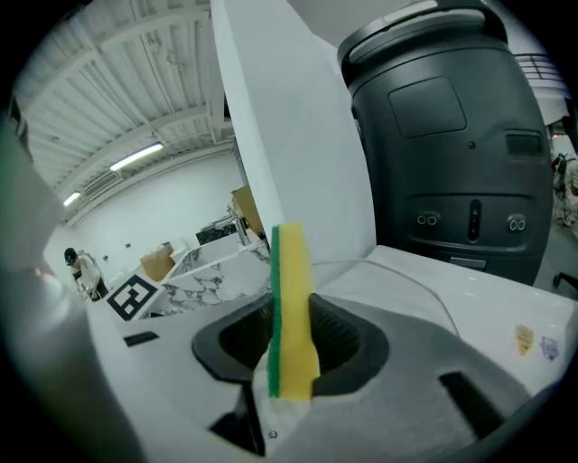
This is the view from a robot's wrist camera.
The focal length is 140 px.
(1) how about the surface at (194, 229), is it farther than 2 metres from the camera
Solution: Yes
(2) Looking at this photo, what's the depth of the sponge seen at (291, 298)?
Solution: 0.1 metres
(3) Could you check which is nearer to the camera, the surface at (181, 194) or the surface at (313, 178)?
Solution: The surface at (313, 178)
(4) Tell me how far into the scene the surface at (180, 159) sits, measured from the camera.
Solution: 2.8 metres
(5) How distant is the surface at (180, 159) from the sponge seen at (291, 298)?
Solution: 4.4 metres
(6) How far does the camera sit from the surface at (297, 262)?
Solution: 0.1 metres
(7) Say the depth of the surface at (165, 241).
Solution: 3.0 metres
